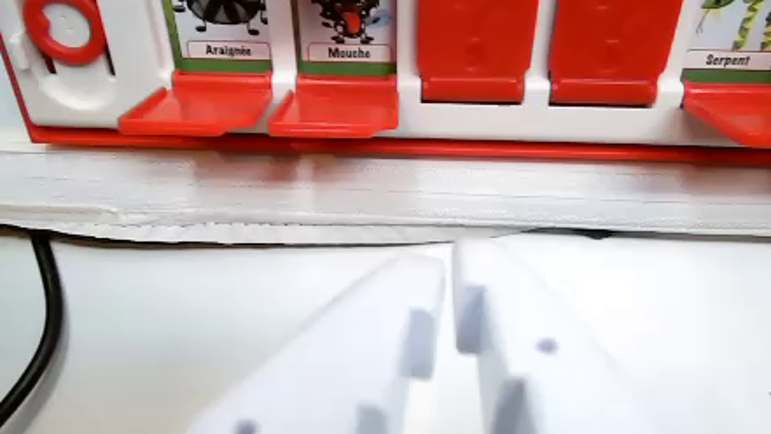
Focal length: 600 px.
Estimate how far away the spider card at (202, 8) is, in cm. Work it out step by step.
True size: about 2.7 cm
Edge pixels: (164, 13), (265, 2)
Size in the image = sqrt((265 - 164)^2 + (13 - 2)^2) = 102 px
Depth = focal length * true size / size in the image = 600 * 2.7 / 102 = 15.9 cm
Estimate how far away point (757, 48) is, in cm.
14.8
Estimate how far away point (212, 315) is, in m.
0.175
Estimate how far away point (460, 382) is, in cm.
16.7
